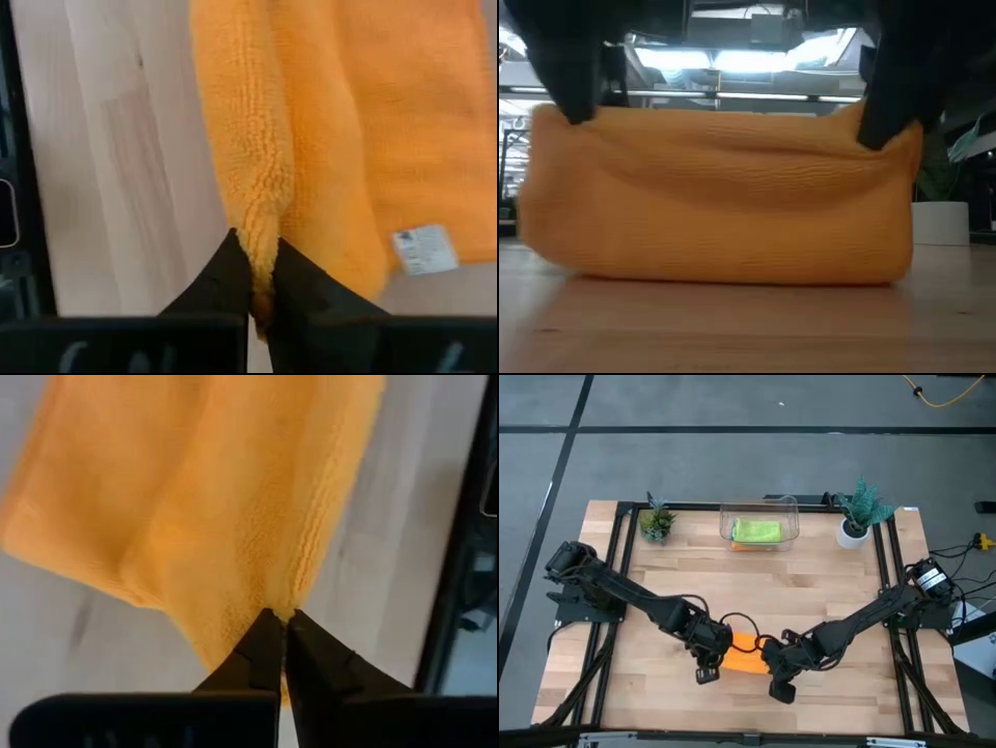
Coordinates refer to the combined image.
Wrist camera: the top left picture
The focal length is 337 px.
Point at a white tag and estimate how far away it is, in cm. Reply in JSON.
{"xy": [423, 248], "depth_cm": 15.7}
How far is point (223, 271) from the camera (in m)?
0.074
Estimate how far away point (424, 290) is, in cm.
15.9
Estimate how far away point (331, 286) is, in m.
0.068
